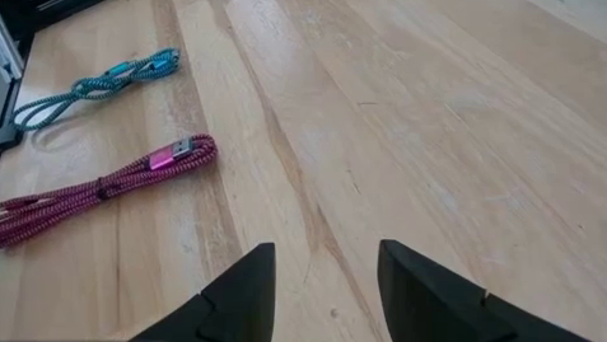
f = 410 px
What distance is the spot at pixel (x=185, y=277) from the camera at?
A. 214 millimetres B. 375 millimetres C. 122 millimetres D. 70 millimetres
A
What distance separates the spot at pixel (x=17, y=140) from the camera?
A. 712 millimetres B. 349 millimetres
B
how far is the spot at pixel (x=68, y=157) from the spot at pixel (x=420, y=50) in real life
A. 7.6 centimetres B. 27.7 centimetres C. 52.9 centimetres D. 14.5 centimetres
B
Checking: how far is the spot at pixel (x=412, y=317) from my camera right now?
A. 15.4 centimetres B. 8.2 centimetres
B
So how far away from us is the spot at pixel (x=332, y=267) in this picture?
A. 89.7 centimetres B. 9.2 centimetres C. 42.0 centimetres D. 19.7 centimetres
D
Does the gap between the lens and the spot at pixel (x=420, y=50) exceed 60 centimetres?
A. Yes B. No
B
